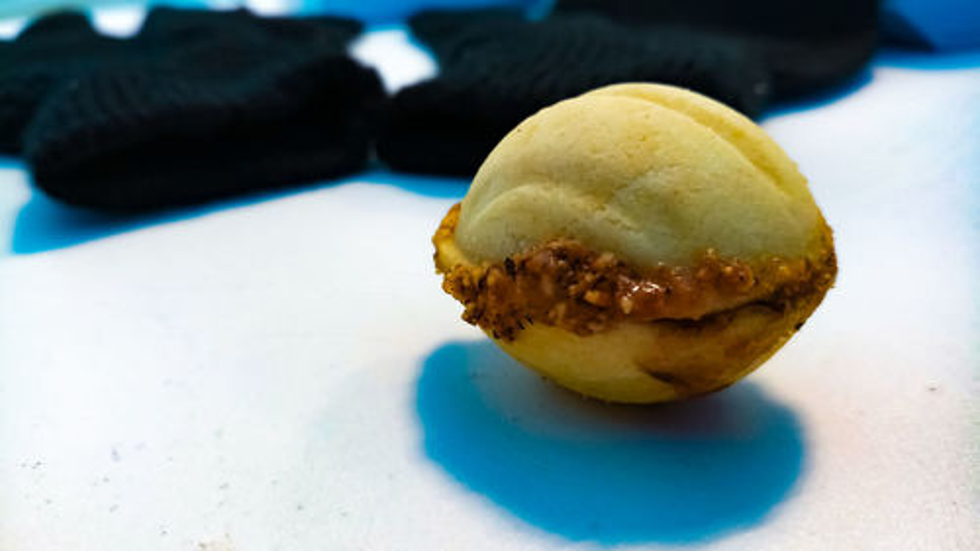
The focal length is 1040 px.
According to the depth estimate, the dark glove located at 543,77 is 241 millimeters from the camera.
